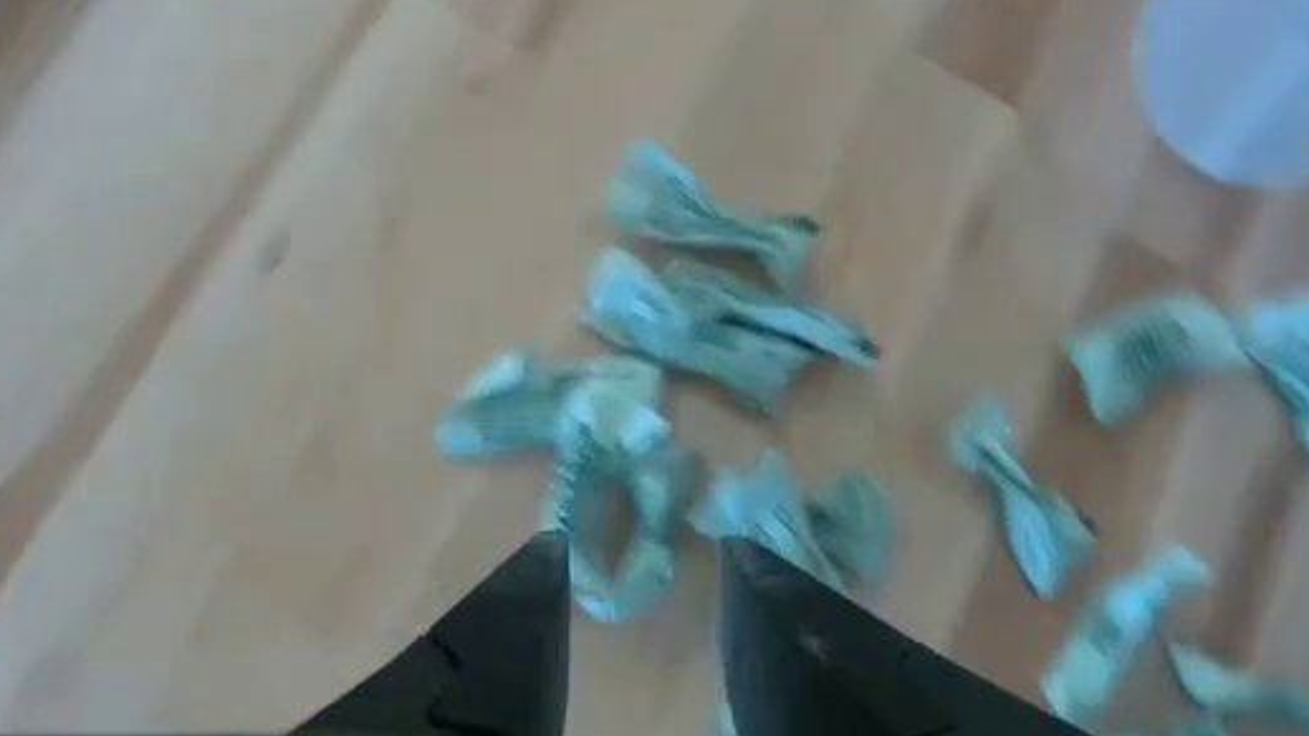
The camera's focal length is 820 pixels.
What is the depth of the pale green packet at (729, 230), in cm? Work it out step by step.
Physical span ≈ 6.0 cm
Opposite edges: (617, 174), (804, 268)
Apparent span = √((804 - 617)² + (268 - 174)²) = 209 px
Depth = focal length × physical span / apparent span = 820 × 6.0 / 209 = 23.5 cm
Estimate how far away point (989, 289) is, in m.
0.246
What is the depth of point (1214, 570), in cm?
24.3
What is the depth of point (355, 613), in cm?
20.4
